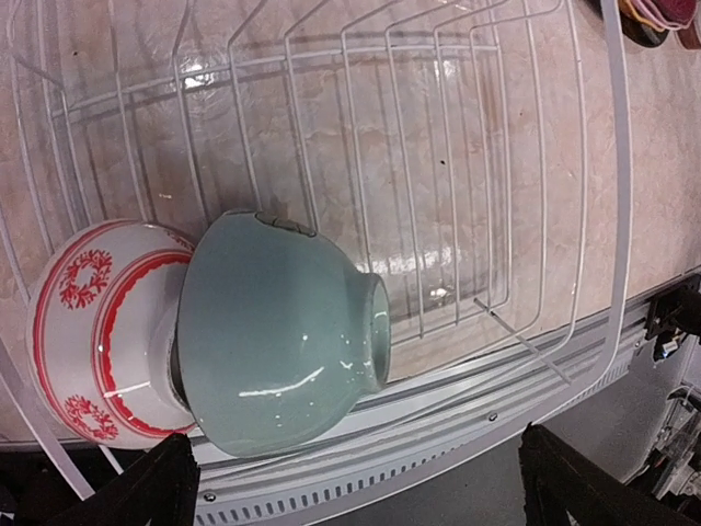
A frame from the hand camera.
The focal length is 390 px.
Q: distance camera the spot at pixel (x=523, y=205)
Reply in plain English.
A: Relative to the camera, the spot at pixel (x=523, y=205) sits at a depth of 11.5 in.
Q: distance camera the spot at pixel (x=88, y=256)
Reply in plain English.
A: Relative to the camera, the spot at pixel (x=88, y=256) sits at a depth of 5.0 in.
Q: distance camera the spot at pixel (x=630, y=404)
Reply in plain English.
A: Relative to the camera, the spot at pixel (x=630, y=404) sits at a depth of 19.6 in.
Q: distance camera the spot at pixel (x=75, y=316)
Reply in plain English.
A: Relative to the camera, the spot at pixel (x=75, y=316) sits at a depth of 4.6 in.
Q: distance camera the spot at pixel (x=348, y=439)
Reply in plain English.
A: Relative to the camera, the spot at pixel (x=348, y=439) sits at a depth of 11.8 in.
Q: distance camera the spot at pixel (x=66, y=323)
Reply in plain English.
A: Relative to the camera, the spot at pixel (x=66, y=323) sits at a depth of 4.5 in.
